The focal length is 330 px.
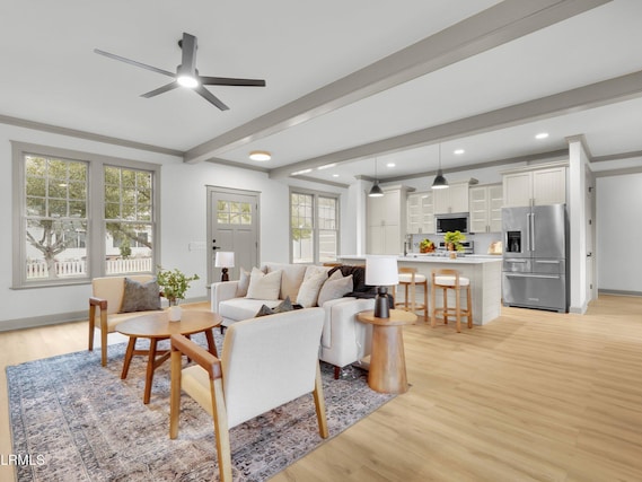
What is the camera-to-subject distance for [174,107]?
4043mm

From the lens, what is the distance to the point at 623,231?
6.84 meters

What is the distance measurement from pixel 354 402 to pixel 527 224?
4.86 meters

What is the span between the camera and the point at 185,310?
330cm

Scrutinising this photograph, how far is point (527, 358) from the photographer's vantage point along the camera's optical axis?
3.35 meters

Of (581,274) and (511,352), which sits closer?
(511,352)

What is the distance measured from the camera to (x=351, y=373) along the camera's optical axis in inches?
115

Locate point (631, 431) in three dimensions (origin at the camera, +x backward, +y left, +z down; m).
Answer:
(-2.09, -1.91, 1.17)

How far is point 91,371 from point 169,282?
41.9 inches

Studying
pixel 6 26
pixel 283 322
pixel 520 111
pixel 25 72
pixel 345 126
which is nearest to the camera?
pixel 283 322

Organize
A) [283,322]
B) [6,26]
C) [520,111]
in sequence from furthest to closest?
[520,111] → [6,26] → [283,322]

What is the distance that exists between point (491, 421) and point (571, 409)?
0.66 m

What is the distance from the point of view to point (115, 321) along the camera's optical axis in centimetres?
317

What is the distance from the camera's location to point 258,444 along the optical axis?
1.92 metres

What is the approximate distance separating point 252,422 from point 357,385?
3.02ft

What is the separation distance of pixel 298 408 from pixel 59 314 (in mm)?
4241

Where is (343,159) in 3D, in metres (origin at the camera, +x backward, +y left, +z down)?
(-6.12, -0.41, -1.48)

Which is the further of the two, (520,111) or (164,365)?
(520,111)

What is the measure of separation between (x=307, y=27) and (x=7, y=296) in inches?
194

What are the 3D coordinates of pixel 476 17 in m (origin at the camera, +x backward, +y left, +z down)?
(-2.40, -1.11, -1.59)

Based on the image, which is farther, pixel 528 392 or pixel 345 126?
pixel 345 126

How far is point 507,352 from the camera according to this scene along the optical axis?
11.5 ft

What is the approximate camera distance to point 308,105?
369 cm
